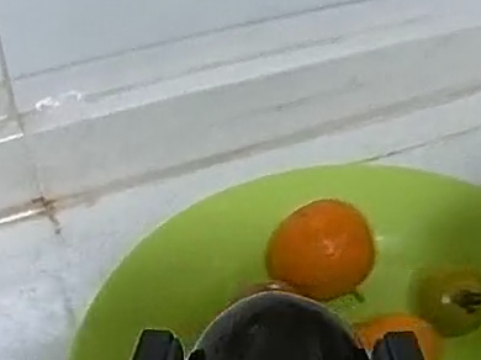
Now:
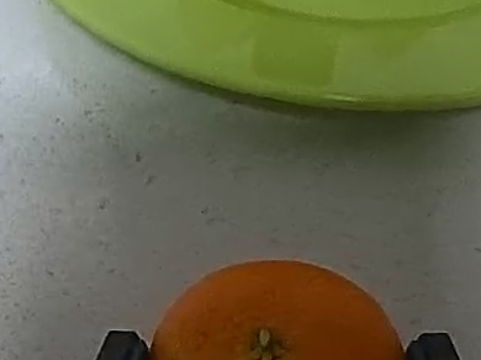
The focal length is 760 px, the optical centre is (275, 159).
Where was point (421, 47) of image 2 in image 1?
out of view
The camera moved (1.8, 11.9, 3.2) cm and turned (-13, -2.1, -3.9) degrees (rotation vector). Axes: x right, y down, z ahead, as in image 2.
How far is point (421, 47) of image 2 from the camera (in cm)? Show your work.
In image 1: out of view, so can't triangulate
Estimated depth ~ 18.8 cm
